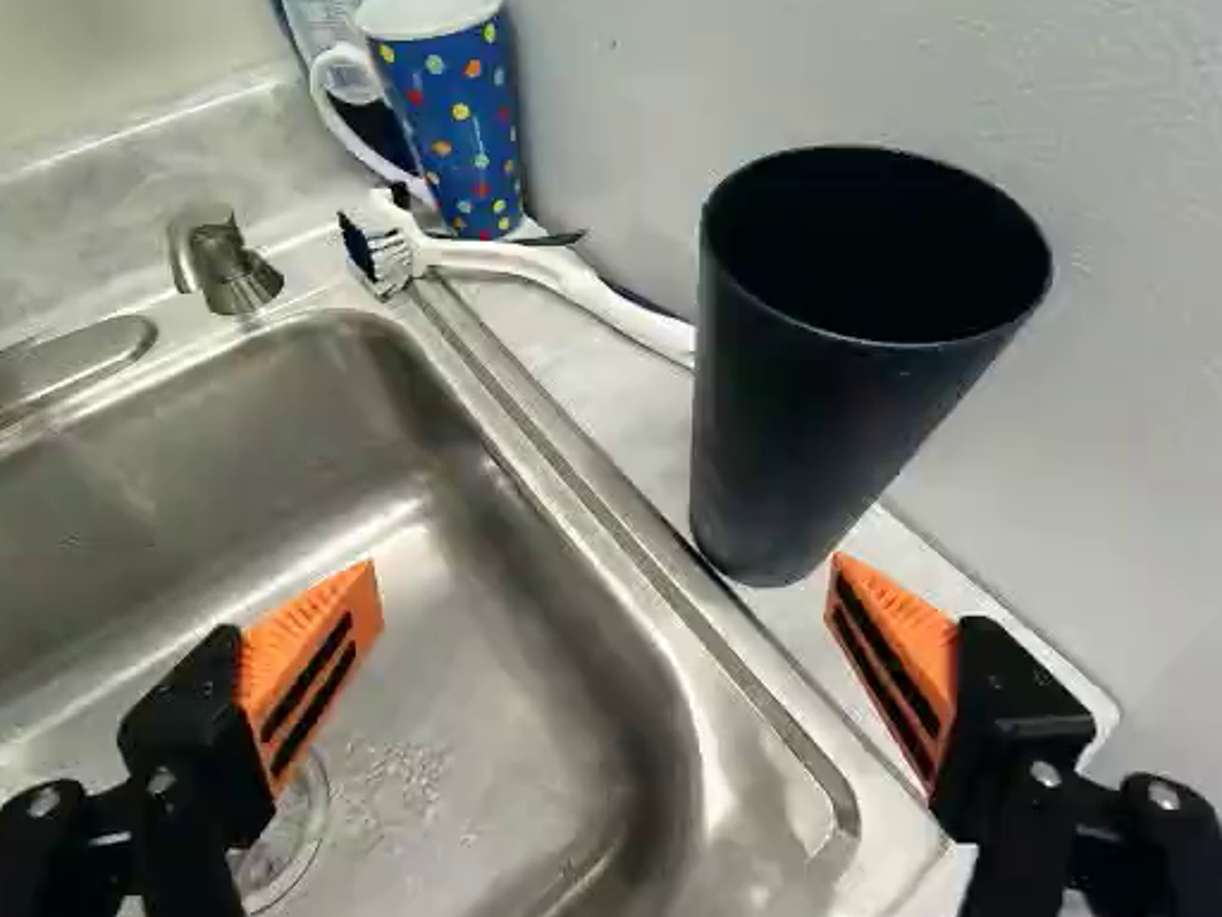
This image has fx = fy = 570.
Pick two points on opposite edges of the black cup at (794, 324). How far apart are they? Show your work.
True span ≈ 8.1 cm
Edges: (702, 247), (925, 434)
Apparent span = √((925 − 702)² + (434 − 247)²) = 291 px
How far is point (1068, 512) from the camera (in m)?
0.212
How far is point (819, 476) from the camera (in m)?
0.179
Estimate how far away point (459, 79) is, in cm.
33.5
